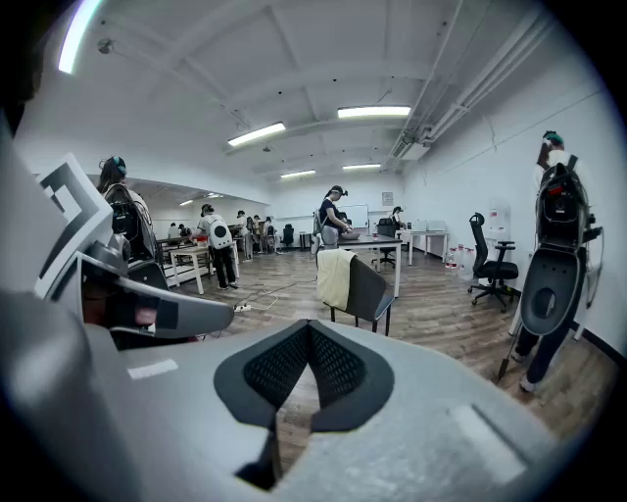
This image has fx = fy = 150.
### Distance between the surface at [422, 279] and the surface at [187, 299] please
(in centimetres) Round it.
Estimated: 278 centimetres.

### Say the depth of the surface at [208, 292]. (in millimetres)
Depth: 2077 millimetres.

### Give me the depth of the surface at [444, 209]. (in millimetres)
That's 2683 millimetres.

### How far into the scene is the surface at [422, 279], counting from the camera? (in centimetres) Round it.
Its depth is about 206 centimetres.

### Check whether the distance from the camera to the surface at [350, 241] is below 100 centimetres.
no

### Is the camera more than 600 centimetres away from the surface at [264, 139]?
no

